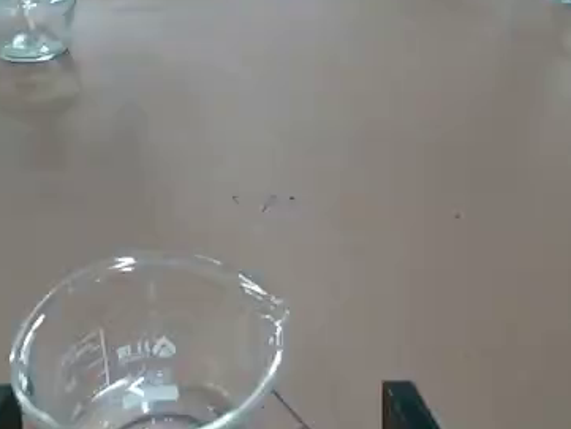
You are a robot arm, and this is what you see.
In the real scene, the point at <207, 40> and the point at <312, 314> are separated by 326 mm, point to point.
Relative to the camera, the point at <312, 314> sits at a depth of 247 mm.
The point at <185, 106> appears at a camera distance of 395 mm.
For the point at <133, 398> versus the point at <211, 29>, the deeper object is the point at <211, 29>.
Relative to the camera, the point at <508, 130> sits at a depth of 392 mm.
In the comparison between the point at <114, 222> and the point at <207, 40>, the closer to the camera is the point at <114, 222>.
